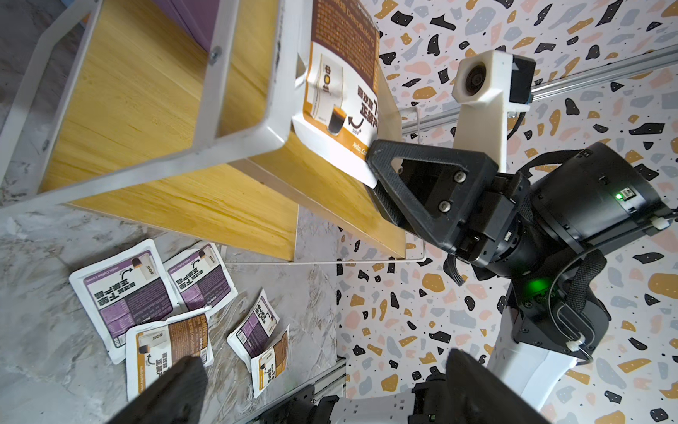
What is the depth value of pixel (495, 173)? Roughly 0.181 metres.
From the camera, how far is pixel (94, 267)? Roughly 0.298 metres.
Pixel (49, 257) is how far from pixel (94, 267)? Roughly 0.041 metres.
